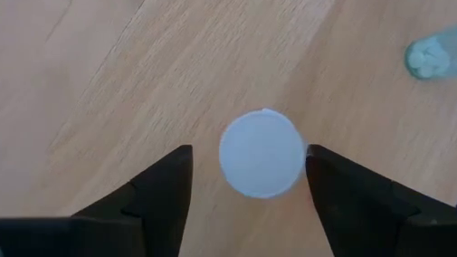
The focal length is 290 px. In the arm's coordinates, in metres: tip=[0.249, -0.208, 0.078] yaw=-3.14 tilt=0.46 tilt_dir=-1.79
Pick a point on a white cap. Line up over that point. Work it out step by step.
White cap: at (261, 147)
Going straight down, the gripper lands at: (248, 160)
Gap right in the image ≈ 0.000 m
Gap up in the image ≈ 0.006 m
Image right, in the arm's axes = (cos(yaw), sin(yaw)) = (cos(-3.14), sin(-3.14)) = (-1.000, -0.002)
Image up, in the arm's axes = (-sin(yaw), cos(yaw)) = (0.002, -1.000)
Move = gap right × image right + gap up × image up = 0.000 × (-1.000, -0.002) + 0.006 × (0.002, -1.000) = (0.000, -0.006) m
Target = tip + move = (0.249, -0.208) + (0.000, -0.006) = (0.249, -0.214) m
Distance to move = √(0.000² + (-0.006)²) = 0.006 m
Lined up before moving (within 0.02 m)? 0.006 < 0.02, so yes
